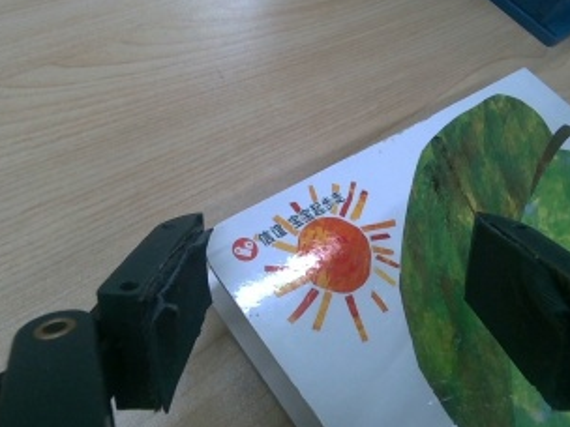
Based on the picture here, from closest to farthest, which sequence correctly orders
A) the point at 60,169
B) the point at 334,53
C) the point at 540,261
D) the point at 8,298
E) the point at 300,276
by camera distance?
the point at 540,261, the point at 300,276, the point at 8,298, the point at 60,169, the point at 334,53

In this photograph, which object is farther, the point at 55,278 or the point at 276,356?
the point at 55,278

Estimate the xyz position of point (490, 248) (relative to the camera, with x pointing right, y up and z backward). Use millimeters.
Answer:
(45, -8, -88)

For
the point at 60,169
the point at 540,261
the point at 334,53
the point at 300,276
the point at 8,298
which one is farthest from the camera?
the point at 334,53

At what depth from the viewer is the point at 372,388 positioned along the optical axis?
0.09 meters

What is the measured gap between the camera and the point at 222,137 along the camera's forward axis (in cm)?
16.7

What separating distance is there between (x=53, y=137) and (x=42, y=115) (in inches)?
0.48

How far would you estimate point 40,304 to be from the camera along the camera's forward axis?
128 mm

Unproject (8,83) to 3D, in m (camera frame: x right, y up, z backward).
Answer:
(-0.111, 0.052, -0.165)

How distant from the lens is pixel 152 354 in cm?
6.8

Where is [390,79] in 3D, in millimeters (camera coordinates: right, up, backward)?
(52, 65, -198)

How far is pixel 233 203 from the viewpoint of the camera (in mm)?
154

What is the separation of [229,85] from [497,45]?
153 mm

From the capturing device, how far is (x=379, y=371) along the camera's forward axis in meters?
0.09

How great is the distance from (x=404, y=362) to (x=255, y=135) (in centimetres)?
11.0

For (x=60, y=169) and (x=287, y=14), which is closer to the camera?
(x=60, y=169)

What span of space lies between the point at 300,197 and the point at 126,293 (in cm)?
6.1

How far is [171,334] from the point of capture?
7.6 centimetres

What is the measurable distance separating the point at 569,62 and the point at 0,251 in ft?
0.94

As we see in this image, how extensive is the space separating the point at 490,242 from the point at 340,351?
41 mm

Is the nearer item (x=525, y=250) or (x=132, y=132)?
(x=525, y=250)

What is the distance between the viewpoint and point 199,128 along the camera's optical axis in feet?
0.55

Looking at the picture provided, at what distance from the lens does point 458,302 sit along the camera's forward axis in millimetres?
101
